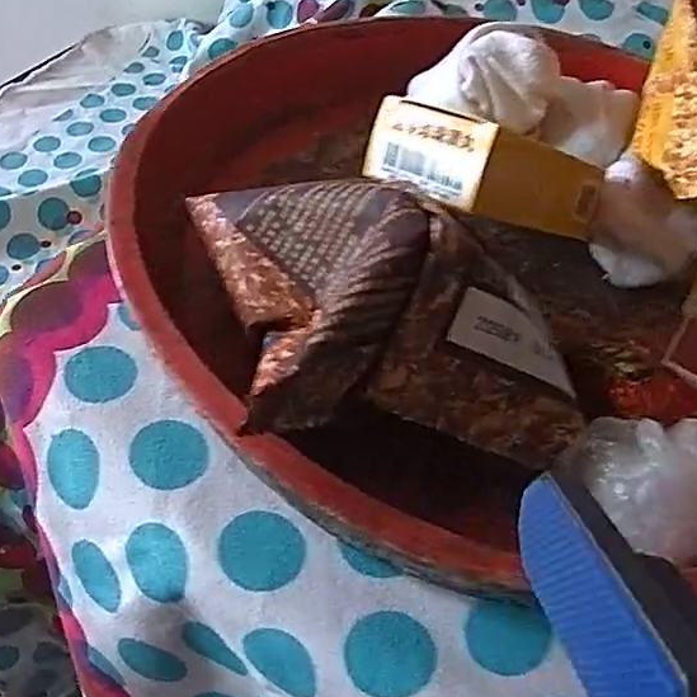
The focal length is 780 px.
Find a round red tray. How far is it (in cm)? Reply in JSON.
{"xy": [283, 80], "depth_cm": 37.3}
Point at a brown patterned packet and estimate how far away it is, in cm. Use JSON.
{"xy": [362, 287], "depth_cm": 18.6}
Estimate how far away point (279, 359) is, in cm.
18.5
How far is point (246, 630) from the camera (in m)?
0.193
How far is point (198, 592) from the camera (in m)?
0.201
